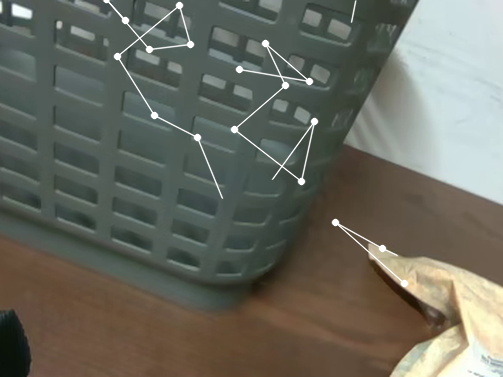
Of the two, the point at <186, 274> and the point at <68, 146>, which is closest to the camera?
The point at <68, 146> sits closer.

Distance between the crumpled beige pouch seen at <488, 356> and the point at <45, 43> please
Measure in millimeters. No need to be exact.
roughly 302 mm

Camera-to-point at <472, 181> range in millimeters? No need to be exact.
586 mm or so.

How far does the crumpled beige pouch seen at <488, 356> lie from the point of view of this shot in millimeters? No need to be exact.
Estimated at 274 mm.

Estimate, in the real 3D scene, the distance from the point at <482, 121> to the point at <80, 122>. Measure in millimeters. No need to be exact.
My estimate is 485 mm.

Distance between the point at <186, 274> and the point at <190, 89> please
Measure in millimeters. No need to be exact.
They're about 126 mm apart.

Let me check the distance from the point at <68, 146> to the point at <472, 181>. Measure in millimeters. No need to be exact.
Looks like 513 mm.

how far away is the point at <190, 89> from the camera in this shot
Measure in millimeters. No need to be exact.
Around 216 mm.

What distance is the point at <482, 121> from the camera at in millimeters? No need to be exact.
The point at <482, 121> sits about 547 mm away.

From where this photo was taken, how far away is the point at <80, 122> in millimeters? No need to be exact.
The camera is 249 mm from the point at <80, 122>.

